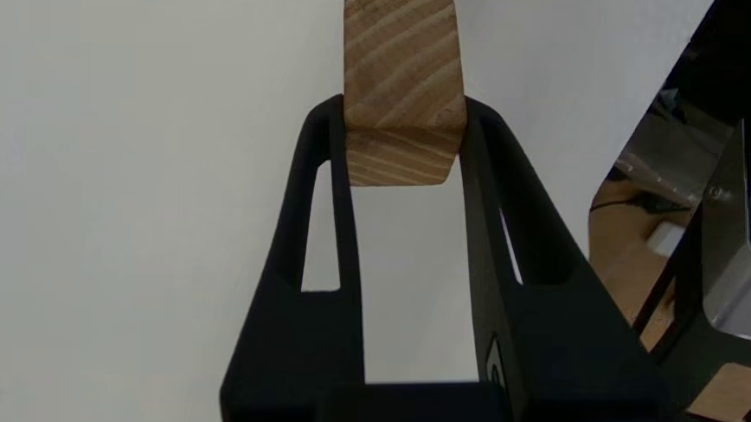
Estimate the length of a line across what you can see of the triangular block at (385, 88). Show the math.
Real size ≈ 2.6 cm
Edge pixels: (343, 88), (463, 88)
Size in the image = 463 − 343 = 120 px
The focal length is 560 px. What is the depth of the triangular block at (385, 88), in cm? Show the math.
Distance from the camera = focal length × real size / size in the image = 560 × 2.6 / 120 = 12.1 cm
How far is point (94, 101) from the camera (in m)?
0.311
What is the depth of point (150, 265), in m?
0.359
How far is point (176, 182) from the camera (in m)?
0.334
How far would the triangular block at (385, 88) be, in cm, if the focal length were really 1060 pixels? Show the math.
Distance from the camera = focal length × real size / size in the image = 1060 × 2.6 / 120 = 23.0 cm
